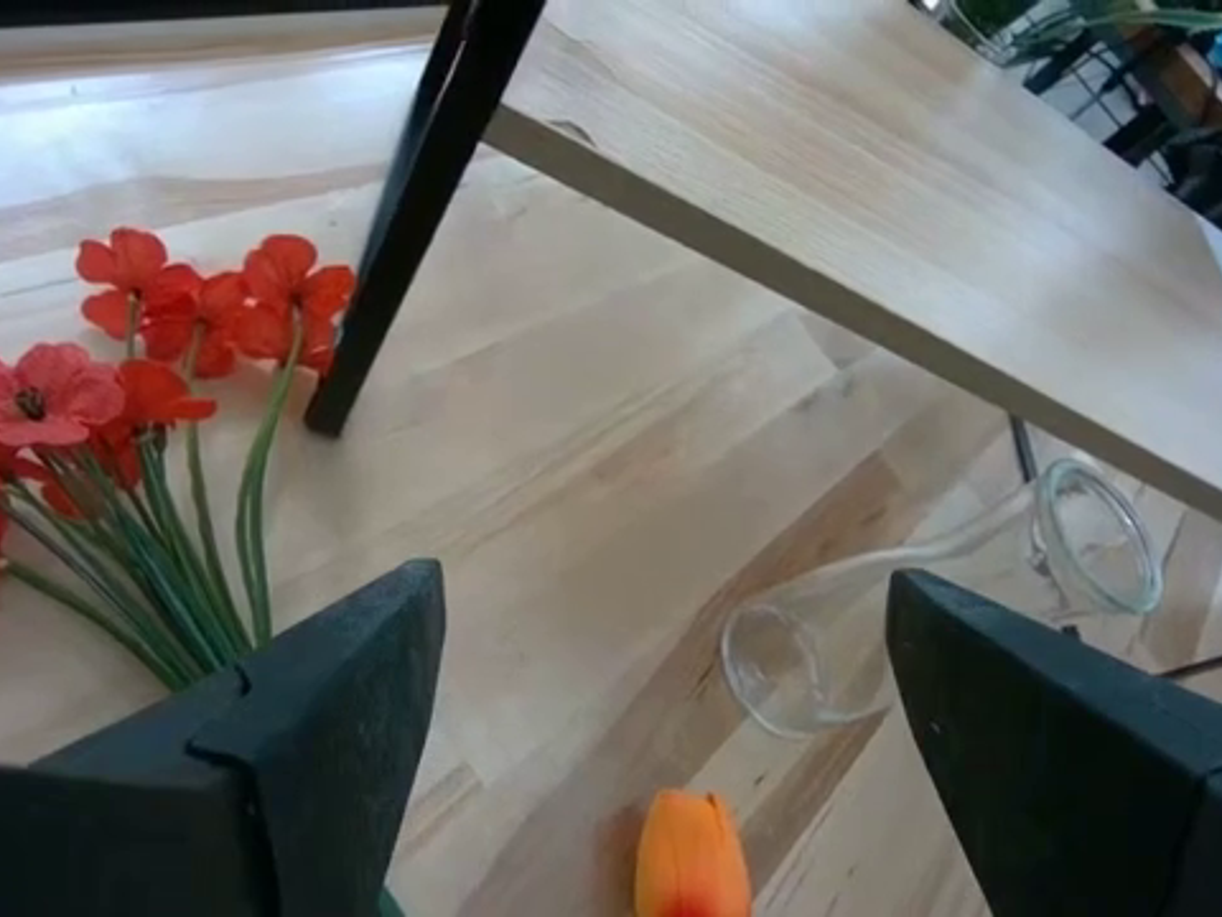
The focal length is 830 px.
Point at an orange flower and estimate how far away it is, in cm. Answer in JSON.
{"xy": [296, 291], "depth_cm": 27.5}
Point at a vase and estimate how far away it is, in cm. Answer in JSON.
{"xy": [1047, 551], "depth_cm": 23.8}
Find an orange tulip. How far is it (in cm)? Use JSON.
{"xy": [691, 862], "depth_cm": 24.9}
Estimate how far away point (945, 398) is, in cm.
49.2
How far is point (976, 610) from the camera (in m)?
0.091
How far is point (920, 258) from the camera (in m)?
0.239
